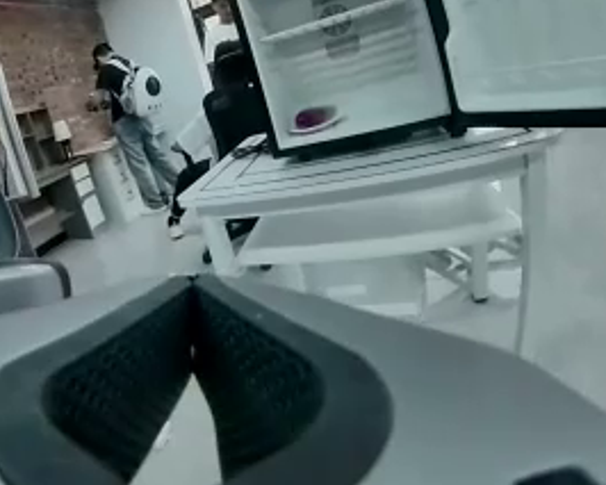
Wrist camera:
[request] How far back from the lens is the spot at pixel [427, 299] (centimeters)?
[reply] It's roughly 147.5 cm from the lens.
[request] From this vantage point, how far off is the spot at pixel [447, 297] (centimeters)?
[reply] Depth: 145.1 cm.
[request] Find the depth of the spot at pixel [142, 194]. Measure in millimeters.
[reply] Close to 3142 mm.
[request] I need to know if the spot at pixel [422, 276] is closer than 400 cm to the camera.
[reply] Yep
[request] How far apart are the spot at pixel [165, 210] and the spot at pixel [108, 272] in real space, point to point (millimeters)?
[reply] Roughly 1006 mm.
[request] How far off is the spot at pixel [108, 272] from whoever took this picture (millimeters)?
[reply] It's 2159 mm away.
